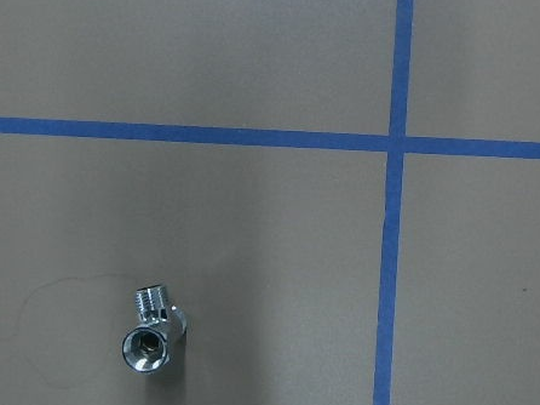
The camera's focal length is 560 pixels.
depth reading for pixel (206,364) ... 35.1 centimetres
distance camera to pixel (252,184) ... 34.4 centimetres
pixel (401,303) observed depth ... 34.2 centimetres
